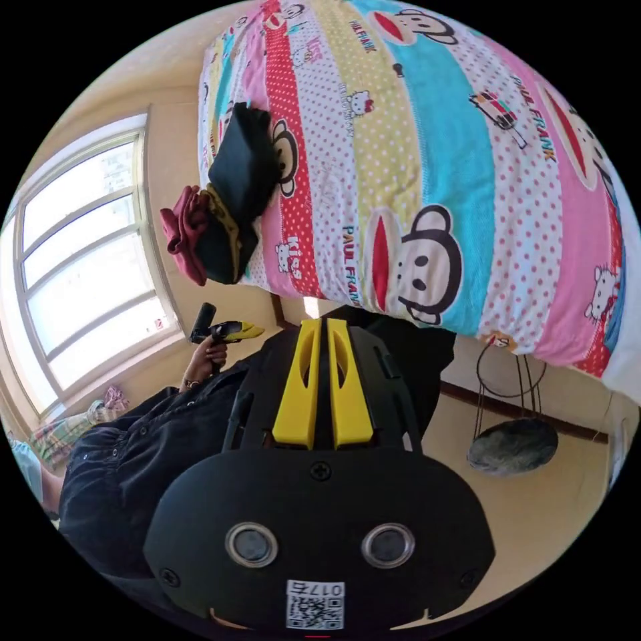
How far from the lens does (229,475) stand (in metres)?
0.041

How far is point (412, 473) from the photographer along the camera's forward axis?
0.136 ft

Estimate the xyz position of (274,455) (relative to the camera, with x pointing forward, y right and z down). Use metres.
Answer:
(0.048, -0.014, 0.038)

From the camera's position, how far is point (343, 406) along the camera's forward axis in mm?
69

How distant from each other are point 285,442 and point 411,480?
4.4 cm

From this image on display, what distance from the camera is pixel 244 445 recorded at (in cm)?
5.5

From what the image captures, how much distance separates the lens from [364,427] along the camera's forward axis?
0.062 m

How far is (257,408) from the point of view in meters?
0.068

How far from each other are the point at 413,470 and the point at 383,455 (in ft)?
0.035

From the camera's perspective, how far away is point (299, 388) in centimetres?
7.6

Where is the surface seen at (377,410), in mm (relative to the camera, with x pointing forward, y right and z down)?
(67, 22, 32)

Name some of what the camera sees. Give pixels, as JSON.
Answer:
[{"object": "black pants", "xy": [244, 163]}, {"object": "large window", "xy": [87, 254]}, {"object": "cartoon-print bed cover", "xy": [434, 134]}, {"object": "wire-framed stand", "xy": [513, 444]}, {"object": "maroon garment", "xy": [181, 236]}]

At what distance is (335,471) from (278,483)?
0.017 metres

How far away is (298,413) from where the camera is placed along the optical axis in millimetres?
67
